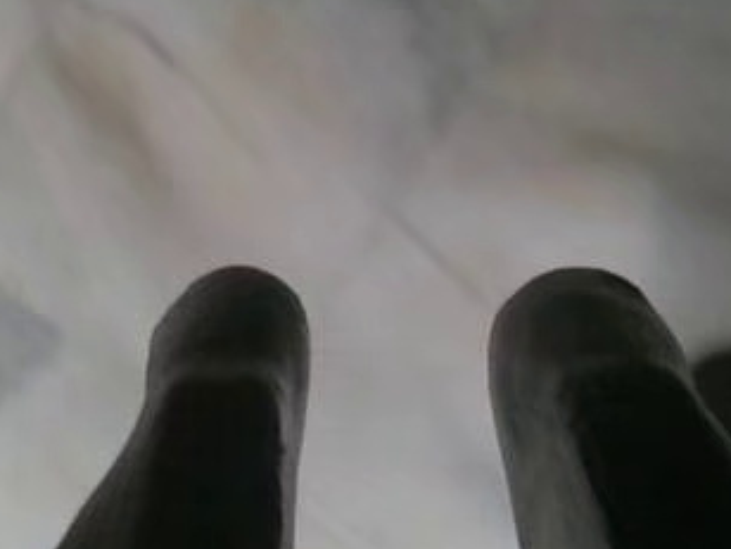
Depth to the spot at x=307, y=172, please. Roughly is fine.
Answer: In this image, the depth of the spot at x=307, y=172 is roughly 63 cm.
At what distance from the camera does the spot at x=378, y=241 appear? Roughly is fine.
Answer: The z-distance from the camera to the spot at x=378, y=241 is 62 cm.
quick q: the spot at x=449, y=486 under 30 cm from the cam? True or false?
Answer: False
